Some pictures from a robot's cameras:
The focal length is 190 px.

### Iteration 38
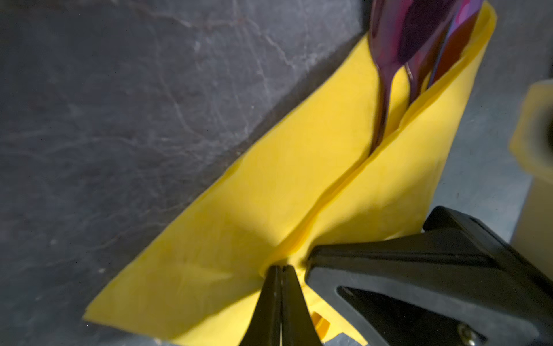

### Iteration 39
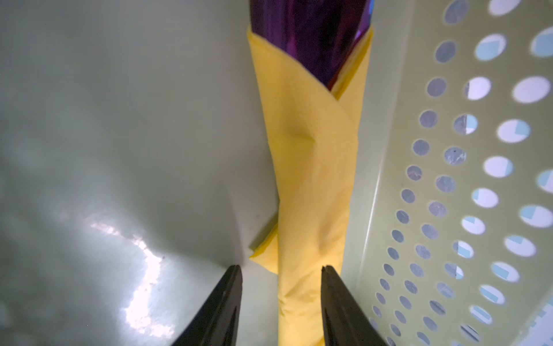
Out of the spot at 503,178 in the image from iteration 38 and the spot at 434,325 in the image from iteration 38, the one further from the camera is the spot at 503,178 in the image from iteration 38.
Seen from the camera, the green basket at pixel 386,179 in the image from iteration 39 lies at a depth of 5.1 inches.
